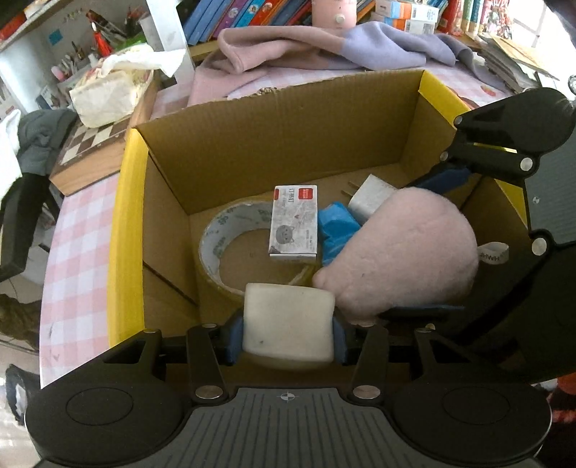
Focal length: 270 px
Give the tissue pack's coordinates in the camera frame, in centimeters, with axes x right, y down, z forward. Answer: [-22.6, -19.7, 23.5]
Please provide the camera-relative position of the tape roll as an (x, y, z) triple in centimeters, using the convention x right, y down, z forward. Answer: [-5.8, -1.1, 20.7]
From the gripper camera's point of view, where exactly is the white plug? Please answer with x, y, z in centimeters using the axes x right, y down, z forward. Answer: [6.5, -4.2, 21.5]
